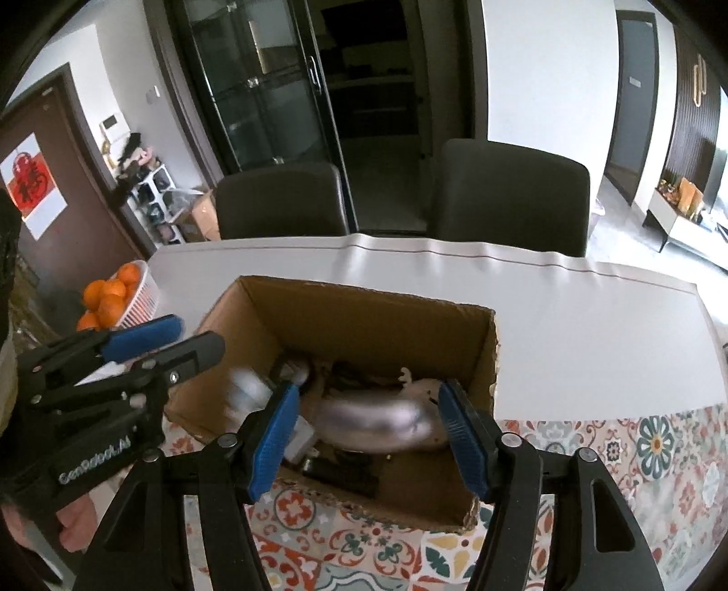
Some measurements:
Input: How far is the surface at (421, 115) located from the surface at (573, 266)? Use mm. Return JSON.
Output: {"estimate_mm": 1171}
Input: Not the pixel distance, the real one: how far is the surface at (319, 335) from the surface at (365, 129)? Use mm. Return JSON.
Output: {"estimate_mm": 3074}
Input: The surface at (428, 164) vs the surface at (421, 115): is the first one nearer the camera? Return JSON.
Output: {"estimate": false}
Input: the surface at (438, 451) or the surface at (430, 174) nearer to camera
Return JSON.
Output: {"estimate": "surface at (438, 451)"}
